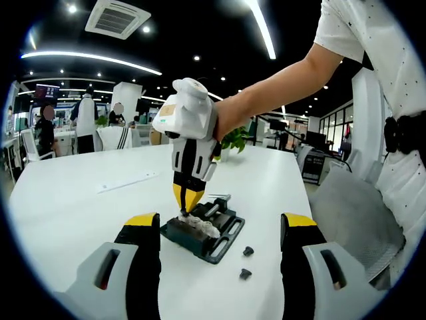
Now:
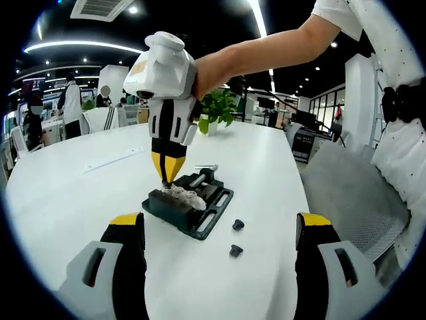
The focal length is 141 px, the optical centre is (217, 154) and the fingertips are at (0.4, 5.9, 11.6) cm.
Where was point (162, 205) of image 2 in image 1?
[179, 232]
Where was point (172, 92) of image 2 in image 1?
[196, 135]
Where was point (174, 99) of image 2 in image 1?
[197, 139]
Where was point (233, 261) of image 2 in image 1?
[242, 283]
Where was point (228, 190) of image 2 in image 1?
[240, 218]
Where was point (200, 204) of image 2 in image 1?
[215, 233]
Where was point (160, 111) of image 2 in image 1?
[183, 148]
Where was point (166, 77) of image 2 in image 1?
[192, 122]
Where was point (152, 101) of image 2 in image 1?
[176, 139]
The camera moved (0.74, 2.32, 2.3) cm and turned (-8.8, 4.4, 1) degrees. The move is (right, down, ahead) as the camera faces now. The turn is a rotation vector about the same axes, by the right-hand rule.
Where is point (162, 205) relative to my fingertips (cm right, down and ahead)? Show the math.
Same point in image 1: (179, 232)
Lens distortion: too large to triangulate
Estimated depth ~ 20.2 cm
Right of the camera ~ -8.9 cm
Down from the camera ~ 8.2 cm
Offset = (right, down, depth) - fingertips = (-8.9, 8.2, 20.2) - (0.4, 5.9, 11.6) = (-9.3, 2.3, 8.6) cm
Between the fingers? no
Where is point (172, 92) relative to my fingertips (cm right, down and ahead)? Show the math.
Same point in image 1: (196, 135)
Lens distortion: too large to triangulate
Estimated depth ~ 14.4 cm
Right of the camera ~ -5.2 cm
Down from the camera ~ -7.1 cm
Offset = (right, down, depth) - fingertips = (-5.2, -7.1, 14.4) - (0.4, 5.9, 11.6) = (-5.6, -13.0, 2.8) cm
Between the fingers? no
